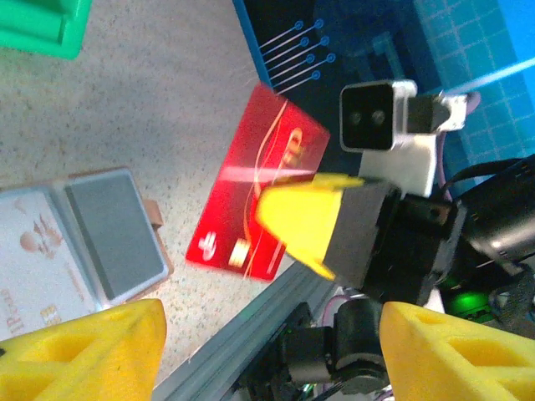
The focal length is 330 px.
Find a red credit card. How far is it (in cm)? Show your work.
Position in the image: (279, 144)
Edge pixels: (228, 270), (294, 105)
Apparent size = √((294 − 228)² + (270 − 105)²) = 178 px
Real size ≈ 8.4 cm
Depth = focal length × real size ÷ apparent size = 330 × 8.4 ÷ 178 = 15.6 cm
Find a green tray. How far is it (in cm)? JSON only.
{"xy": [47, 27], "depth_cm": 21.4}
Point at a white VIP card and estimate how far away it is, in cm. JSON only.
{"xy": [45, 292], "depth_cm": 19.2}
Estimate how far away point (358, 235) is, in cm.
16.4
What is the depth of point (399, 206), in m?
0.19
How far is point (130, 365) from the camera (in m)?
0.07
